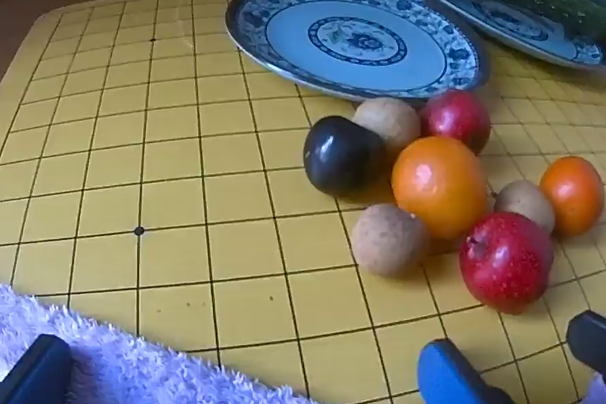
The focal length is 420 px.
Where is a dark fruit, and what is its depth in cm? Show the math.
Location: (342, 155)
Opposite edges: (305, 140), (378, 177)
Apparent size = sqrt((378 - 305)^2 + (177 - 140)^2) = 82 px
Real size ≈ 2.8 cm
Depth = focal length * real size / apparent size = 420 * 2.8 / 82 = 14.3 cm
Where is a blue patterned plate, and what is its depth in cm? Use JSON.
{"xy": [342, 36], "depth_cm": 21.4}
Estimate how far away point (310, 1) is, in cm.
23.9
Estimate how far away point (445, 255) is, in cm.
13.5
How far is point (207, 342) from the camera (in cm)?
11.8
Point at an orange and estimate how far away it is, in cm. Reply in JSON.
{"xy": [440, 183], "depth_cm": 12.0}
